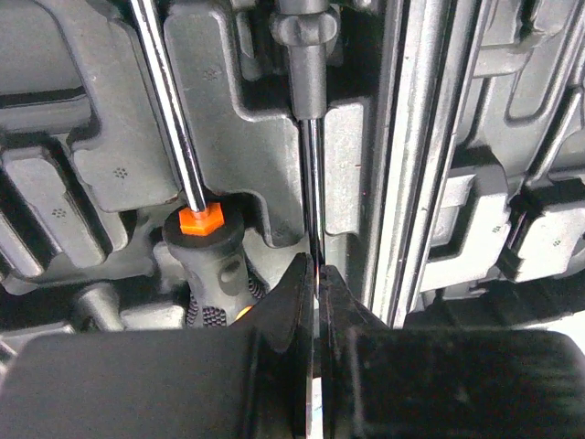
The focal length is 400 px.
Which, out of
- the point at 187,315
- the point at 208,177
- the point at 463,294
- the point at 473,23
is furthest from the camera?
the point at 463,294

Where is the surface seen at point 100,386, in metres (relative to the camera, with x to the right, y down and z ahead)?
(-0.015, 0.013, 0.033)

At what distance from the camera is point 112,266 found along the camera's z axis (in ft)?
0.486

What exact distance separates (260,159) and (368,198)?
39mm

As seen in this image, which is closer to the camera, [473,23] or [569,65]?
[473,23]

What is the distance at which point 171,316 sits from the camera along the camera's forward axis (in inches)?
5.85

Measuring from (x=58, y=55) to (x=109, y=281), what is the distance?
0.083m

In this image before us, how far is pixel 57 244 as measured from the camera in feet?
0.420

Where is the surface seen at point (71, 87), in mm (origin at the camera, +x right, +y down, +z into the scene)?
(-56, -34, 105)

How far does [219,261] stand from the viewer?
0.125 m

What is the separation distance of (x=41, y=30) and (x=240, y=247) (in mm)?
76

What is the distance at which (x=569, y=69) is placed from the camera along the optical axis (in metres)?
0.125

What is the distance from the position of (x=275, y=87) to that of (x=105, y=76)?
0.042m

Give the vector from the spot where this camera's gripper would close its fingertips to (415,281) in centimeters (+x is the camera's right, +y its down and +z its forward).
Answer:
(3.9, 0.6, 0.3)

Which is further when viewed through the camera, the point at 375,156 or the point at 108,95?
the point at 375,156

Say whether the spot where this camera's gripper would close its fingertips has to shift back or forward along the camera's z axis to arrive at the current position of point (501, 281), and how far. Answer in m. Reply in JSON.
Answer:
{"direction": "forward", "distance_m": 0.063}

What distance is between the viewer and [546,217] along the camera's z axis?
0.495 feet

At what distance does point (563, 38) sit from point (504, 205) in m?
0.057

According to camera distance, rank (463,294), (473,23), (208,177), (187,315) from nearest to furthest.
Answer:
(473,23), (208,177), (187,315), (463,294)

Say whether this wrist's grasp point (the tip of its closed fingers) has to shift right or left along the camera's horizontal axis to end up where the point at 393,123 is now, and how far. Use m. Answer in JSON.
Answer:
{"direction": "right", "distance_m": 0.018}

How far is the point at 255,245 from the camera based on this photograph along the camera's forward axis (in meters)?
0.138

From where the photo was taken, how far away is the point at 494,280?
0.212 meters

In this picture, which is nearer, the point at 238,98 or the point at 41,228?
the point at 238,98

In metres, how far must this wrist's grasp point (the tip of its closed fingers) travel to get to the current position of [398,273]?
0.033

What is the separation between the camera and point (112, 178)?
0.109 meters

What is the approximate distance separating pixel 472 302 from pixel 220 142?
0.560 ft

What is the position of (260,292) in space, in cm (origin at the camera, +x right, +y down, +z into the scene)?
(-1.2, 2.8, 15.5)
